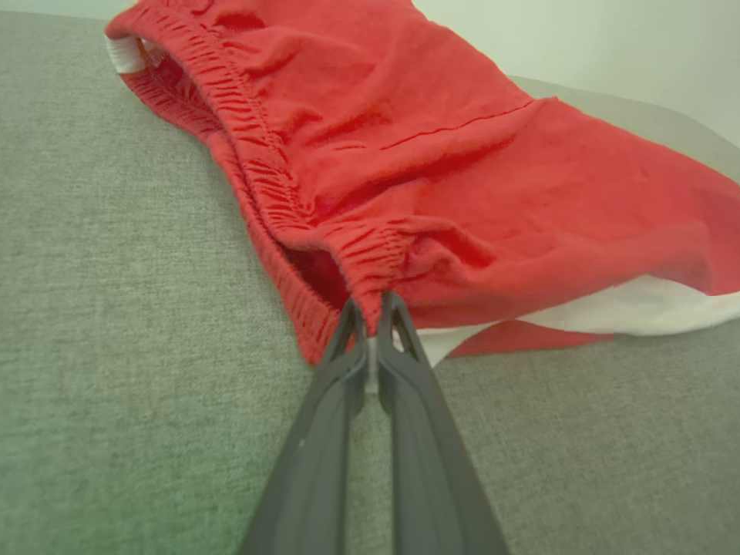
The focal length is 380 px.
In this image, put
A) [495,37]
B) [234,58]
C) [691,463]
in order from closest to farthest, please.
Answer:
[691,463], [234,58], [495,37]

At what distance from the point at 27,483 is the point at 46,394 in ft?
0.075

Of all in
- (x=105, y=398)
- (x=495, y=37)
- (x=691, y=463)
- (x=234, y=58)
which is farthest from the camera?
(x=495, y=37)

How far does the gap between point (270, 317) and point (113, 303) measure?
49mm

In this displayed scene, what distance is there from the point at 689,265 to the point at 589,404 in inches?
4.45

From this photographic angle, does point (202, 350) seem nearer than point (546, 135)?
Yes

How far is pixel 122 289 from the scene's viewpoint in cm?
12.1

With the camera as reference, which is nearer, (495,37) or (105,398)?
(105,398)

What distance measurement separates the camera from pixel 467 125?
0.207 meters

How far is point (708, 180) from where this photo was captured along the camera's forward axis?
0.773 feet

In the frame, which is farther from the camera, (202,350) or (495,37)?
(495,37)

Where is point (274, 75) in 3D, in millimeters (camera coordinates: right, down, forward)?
(-43, -92, 174)

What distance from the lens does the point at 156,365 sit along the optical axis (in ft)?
0.360

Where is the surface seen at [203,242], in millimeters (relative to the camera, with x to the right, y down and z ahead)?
(-62, -13, 141)

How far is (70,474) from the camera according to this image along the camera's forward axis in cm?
8.9

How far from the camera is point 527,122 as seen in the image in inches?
8.91

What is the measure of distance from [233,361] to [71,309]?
53mm

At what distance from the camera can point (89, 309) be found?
0.376 ft

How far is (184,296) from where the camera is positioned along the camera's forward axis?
125 millimetres

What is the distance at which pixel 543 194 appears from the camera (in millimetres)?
206

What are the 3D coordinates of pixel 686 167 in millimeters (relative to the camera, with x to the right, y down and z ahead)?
(204, -71, 239)

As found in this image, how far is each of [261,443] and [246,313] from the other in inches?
1.70

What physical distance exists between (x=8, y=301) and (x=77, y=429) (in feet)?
0.161
